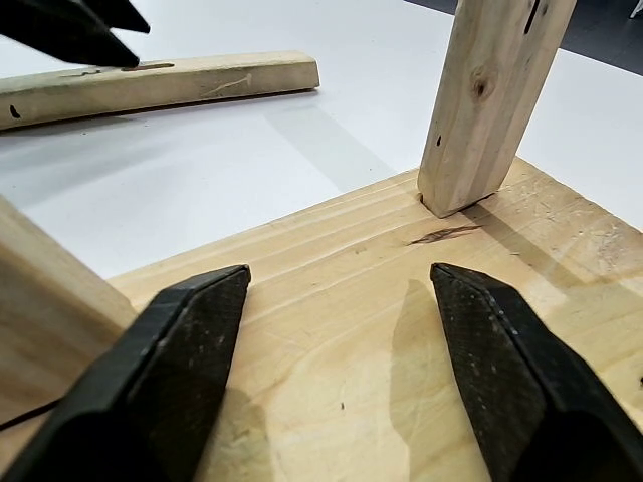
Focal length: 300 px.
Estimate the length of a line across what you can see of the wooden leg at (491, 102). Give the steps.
Actual span ~ 3.8 cm
Opposite edges: (440, 82), (529, 117)
Apparent span = sqrt((529 - 440)**2 + (117 - 82)**2) = 96 px
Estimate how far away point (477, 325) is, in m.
0.071
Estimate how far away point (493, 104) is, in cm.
10.7
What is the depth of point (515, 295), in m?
0.069
